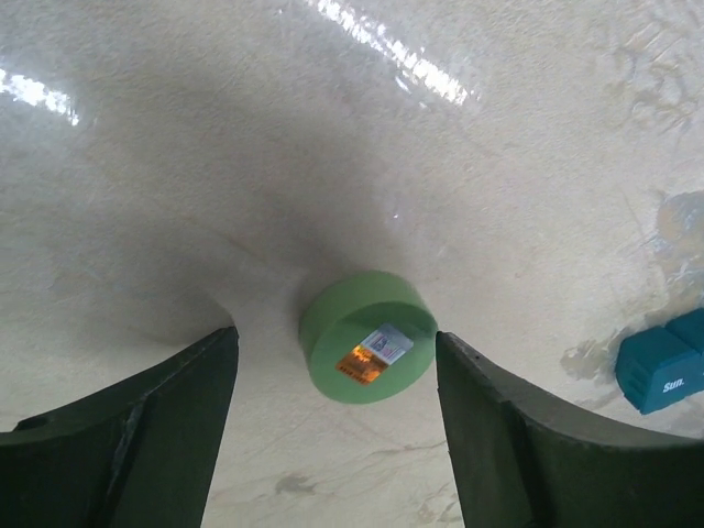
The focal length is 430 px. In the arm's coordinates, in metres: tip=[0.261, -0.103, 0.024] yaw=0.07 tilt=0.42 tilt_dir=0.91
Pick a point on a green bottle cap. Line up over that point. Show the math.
Green bottle cap: at (367, 332)
Spot straight below the gripper: (335, 338)
Error right in the image ≈ 0.011 m
Error up in the image ≈ 0.002 m
Image right, in the arm's axes = (cos(yaw), sin(yaw)) = (cos(0.07), sin(0.07)) = (0.998, 0.070)
Image up, in the arm's axes = (-sin(yaw), cos(yaw)) = (-0.070, 0.998)
Move = error right × image right + error up × image up = 0.011 × (0.998, 0.070) + 0.002 × (-0.070, 0.998) = (0.011, 0.003) m
New position = tip + move = (0.261, -0.103) + (0.011, 0.003) = (0.272, -0.100) m
Distance to move = √(0.011² + 0.003²) = 0.011 m
Lined up before moving (within 0.02 m)? 0.011 < 0.02, so yes
